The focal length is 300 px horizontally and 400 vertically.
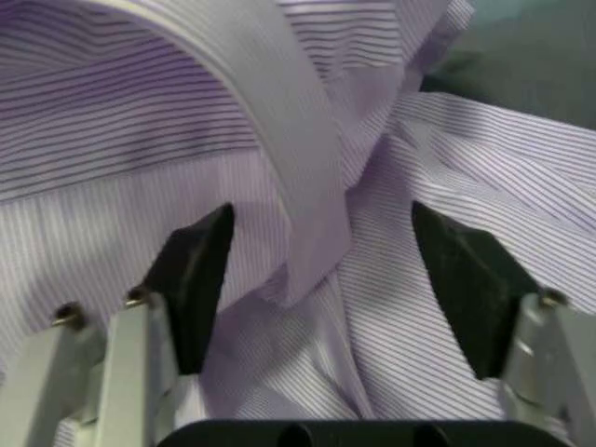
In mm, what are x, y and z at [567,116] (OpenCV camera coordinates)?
(186, -56, 204)

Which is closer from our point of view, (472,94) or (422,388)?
(422,388)

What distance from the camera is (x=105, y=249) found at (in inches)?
4.63

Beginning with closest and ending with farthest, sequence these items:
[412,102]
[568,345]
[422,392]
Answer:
[568,345] → [422,392] → [412,102]

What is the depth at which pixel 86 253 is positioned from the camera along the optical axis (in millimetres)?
115

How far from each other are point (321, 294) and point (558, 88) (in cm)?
21.2

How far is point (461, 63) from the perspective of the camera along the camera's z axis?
27.4 centimetres

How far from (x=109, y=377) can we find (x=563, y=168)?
0.697 ft

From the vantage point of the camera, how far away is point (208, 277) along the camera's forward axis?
10.3 centimetres

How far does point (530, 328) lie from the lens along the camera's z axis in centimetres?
7.8

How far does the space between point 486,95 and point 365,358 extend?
7.56 inches

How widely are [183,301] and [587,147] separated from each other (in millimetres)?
202

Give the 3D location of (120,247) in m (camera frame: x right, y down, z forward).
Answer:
(-0.070, 0.006, 0.120)

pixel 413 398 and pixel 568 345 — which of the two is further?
pixel 413 398

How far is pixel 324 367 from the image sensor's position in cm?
17.2

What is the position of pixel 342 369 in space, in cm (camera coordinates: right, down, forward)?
(2.6, 5.9, 16.4)

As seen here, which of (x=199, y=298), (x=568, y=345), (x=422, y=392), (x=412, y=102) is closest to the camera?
(x=568, y=345)

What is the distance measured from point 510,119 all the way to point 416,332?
0.112 m

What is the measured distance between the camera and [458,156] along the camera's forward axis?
0.175 meters

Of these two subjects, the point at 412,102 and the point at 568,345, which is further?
the point at 412,102

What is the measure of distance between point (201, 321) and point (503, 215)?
148mm

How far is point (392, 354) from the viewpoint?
0.153 m

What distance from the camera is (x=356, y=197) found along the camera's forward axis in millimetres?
197
